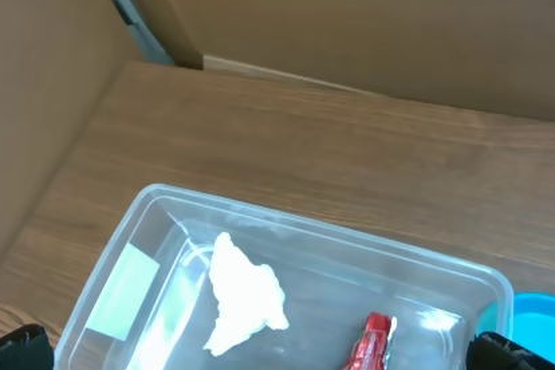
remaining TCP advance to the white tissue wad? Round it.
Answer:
Approximately 10 inches.
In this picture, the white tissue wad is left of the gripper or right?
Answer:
Left.
